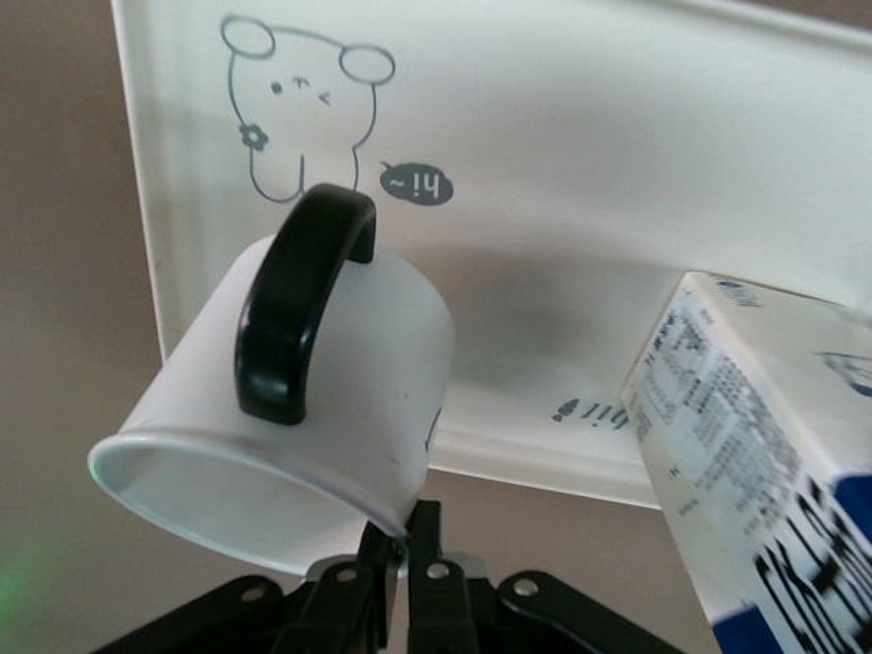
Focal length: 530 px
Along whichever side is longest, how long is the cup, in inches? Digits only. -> 4.5
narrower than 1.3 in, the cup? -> no
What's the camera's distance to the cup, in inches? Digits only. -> 4.8
